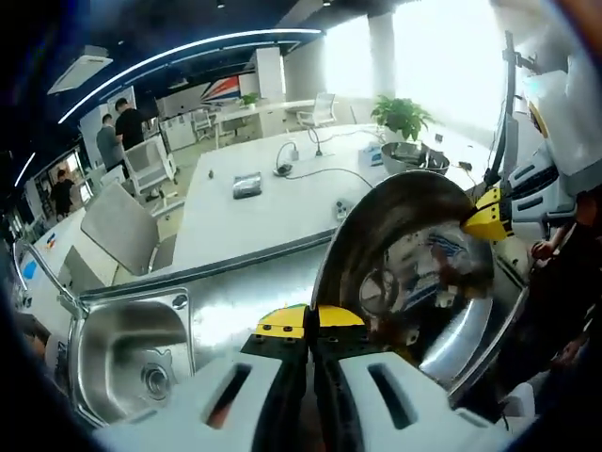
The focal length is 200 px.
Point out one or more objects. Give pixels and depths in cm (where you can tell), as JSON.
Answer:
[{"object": "curved tap", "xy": [63, 290]}, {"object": "sink", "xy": [127, 353]}, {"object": "bowl", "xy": [409, 274], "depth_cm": 14.4}]

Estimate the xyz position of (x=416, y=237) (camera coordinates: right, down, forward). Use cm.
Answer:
(9.0, 1.8, 14.6)

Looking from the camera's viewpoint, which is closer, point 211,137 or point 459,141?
point 459,141

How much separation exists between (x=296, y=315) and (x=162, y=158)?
7.483ft

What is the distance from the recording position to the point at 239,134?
404.4cm

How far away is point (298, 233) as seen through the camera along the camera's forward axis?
0.518 meters

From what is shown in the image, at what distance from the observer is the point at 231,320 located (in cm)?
28.8

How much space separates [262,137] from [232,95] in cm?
310.6

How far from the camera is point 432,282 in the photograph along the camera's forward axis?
5.58 inches

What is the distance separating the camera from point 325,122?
2.872 metres

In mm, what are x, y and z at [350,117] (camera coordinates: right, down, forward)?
(859, -1954, 3557)

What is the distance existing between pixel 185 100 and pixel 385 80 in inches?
209.56

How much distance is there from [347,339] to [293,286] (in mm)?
287

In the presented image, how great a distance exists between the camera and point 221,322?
0.284m

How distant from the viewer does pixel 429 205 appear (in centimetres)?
14.1

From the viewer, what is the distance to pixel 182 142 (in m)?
4.452

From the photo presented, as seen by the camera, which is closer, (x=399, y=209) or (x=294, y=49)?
(x=399, y=209)

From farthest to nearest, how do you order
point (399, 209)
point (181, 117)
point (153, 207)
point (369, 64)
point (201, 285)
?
point (181, 117)
point (369, 64)
point (153, 207)
point (201, 285)
point (399, 209)
